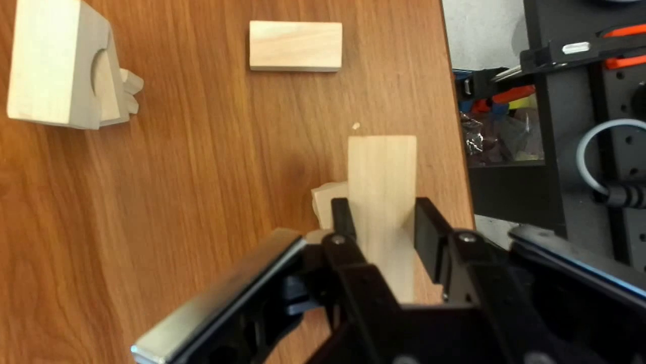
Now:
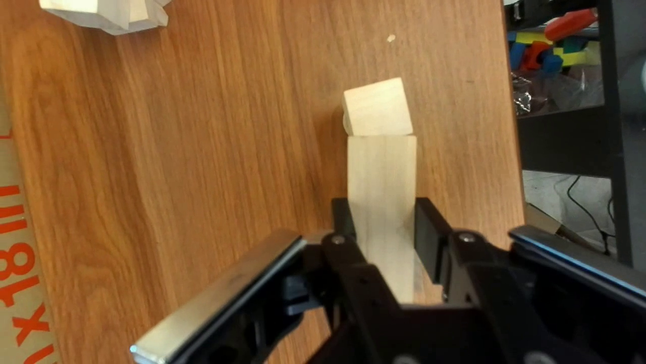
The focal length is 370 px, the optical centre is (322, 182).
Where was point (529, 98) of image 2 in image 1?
[481, 139]
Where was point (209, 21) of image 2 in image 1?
[180, 109]
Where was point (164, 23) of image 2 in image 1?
[134, 111]
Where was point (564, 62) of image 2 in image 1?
[510, 106]
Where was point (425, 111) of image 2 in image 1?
hidden
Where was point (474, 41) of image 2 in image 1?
[431, 129]
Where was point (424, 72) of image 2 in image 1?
hidden
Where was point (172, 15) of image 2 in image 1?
[143, 103]
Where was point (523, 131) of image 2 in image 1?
[477, 180]
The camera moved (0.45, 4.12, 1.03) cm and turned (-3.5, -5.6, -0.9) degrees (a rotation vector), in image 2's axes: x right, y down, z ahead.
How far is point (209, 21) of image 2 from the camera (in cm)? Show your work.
Same point in image 1: (180, 109)
Lens distortion: small
Corrected for the turn = (180, 109) rotated by (3.5, 5.6, 0.9) degrees = (220, 86)
Disparity in y = 86 - 21 = 65 px
Pixels from centre = 86 - 182 = -96 px
Depth = (focal length × move down - pixels from centre × move ahead) / disparity = (370 × 4.12 - (-96) × 1.03) / 65 = (1524.4 - (-98.88)) / 65 = 1623.28 / 65 = 25.0 cm
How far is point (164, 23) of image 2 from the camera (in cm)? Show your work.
Same point in image 1: (134, 111)
Lens distortion: small
Corrected for the turn = (134, 111) rotated by (3.5, 5.6, 0.9) degrees = (177, 88)
Disparity in y = 88 - 23 = 65 px
Pixels from centre = 88 - 182 = -94 px
Depth = (focal length × move down - pixels from centre × move ahead) / disparity = (370 × 4.12 - (-94) × 1.03) / 65 = (1524.4 - (-96.82)) / 65 = 1621.22 / 65 = 24.9 cm
